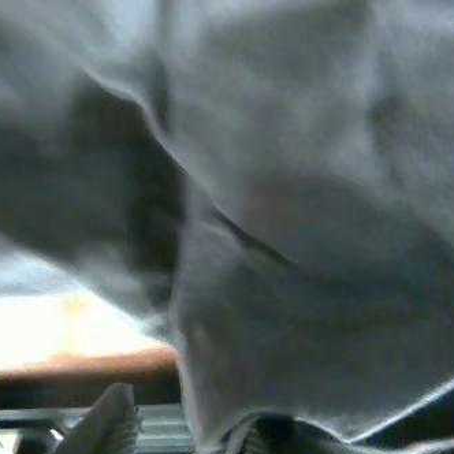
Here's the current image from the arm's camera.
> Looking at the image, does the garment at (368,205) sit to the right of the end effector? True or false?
true
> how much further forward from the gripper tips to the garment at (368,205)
6.0 centimeters
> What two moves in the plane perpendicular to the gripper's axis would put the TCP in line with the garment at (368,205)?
5.7 centimeters right and 2.5 centimeters up
